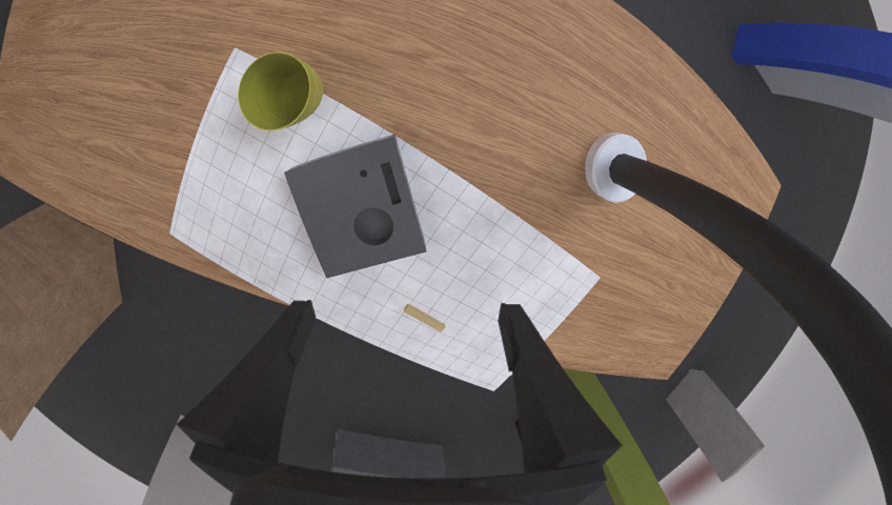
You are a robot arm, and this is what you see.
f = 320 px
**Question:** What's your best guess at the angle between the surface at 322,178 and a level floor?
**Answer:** Approximately 0°

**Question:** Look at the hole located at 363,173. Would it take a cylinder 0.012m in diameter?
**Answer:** No

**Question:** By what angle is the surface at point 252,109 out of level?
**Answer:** Approximately 88°

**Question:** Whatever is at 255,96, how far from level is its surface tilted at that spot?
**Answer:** Approximately 86°

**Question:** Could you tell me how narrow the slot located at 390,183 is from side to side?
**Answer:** Approximately 0.010m

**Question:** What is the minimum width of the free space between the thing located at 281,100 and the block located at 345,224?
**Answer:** Approximately 0.044m

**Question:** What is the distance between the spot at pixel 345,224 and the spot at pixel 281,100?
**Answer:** Approximately 0.159m

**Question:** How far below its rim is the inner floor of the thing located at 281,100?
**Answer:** Approximately 0.081m

